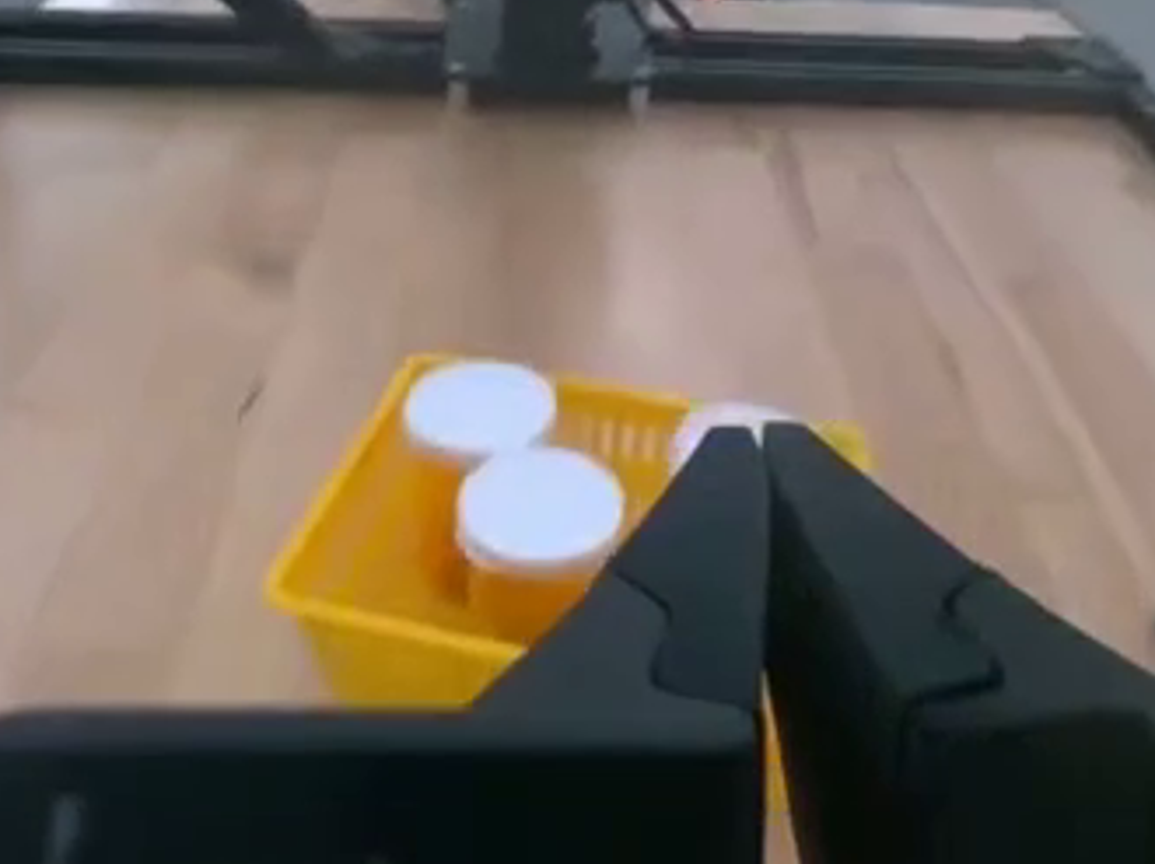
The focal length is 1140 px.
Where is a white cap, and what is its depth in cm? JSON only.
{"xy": [544, 498], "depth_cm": 31.5}
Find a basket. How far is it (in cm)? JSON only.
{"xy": [411, 655], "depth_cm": 29.2}
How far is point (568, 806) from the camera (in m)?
0.04
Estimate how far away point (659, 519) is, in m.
0.09
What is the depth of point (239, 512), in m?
0.39
